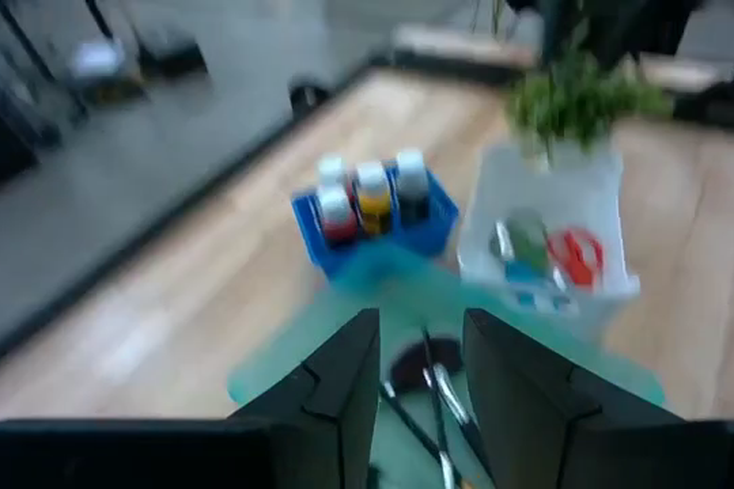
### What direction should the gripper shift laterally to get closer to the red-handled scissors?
right

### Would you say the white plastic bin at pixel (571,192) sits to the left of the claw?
no

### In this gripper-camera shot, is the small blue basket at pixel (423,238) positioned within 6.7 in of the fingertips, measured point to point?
no

